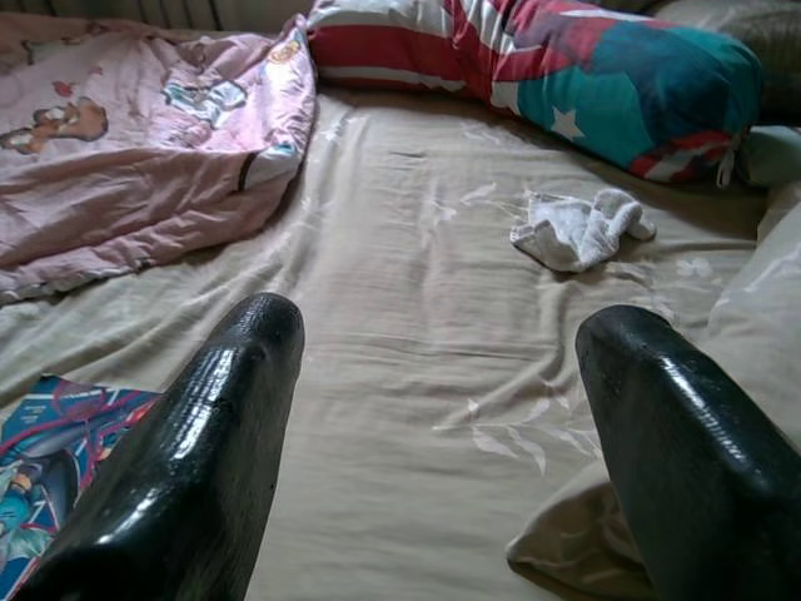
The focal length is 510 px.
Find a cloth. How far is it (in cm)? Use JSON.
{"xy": [577, 228], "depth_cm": 65.2}
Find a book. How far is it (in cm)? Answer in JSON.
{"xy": [51, 451], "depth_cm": 42.3}
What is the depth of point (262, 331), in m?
0.08
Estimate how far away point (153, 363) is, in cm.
51.0
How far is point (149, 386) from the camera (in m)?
0.49
